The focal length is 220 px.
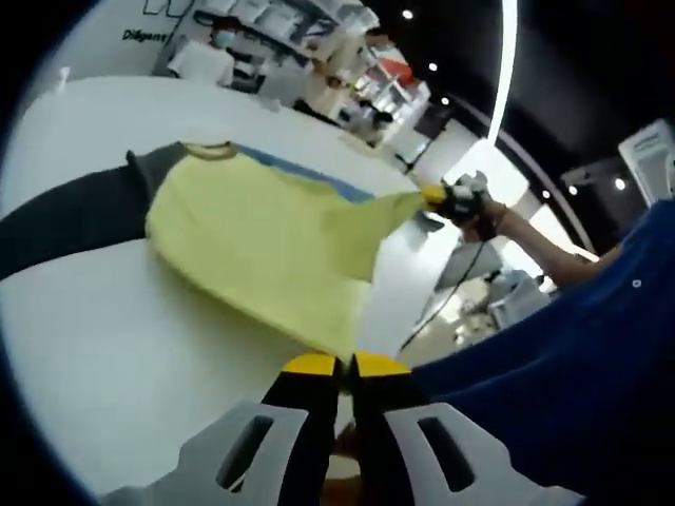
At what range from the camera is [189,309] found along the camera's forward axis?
13.4cm

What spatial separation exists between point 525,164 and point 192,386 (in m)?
6.046

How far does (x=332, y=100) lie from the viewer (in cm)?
128.2

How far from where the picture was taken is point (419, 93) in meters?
3.772

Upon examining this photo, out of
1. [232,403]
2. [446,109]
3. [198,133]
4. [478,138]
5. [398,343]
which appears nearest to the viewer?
[232,403]

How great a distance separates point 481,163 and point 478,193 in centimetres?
549.4

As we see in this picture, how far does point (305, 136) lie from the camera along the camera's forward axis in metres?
0.724

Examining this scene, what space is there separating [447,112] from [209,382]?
2223 millimetres

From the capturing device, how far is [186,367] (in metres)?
0.106

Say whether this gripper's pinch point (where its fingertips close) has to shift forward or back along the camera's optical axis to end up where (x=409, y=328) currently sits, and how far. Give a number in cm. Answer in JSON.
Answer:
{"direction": "forward", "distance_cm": 14.0}

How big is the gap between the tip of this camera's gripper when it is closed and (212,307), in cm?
10.0

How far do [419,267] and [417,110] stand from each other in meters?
5.190

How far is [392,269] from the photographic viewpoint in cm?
35.1

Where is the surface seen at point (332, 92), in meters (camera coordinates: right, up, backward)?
(-0.067, 1.087, -1.231)

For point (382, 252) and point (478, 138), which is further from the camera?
point (478, 138)

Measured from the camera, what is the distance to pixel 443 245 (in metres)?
0.641

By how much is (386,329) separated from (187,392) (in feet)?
0.676

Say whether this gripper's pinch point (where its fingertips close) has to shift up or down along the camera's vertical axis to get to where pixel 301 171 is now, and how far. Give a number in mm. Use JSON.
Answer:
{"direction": "up", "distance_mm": 215}

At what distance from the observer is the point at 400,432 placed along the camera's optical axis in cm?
4.8

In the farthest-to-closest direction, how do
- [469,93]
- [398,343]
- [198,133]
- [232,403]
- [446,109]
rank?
[469,93]
[446,109]
[198,133]
[398,343]
[232,403]

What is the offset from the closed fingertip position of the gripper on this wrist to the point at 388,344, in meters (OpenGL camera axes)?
(0.052, -0.046, -0.099)

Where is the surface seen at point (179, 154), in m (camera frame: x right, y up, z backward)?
(-0.233, 0.142, -0.236)

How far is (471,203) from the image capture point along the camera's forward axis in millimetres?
346

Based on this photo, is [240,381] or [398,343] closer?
[240,381]

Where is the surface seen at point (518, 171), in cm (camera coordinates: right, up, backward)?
(417.2, 196.1, -386.5)

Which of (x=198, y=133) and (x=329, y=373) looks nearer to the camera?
(x=329, y=373)

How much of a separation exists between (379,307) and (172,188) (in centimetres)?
27.6
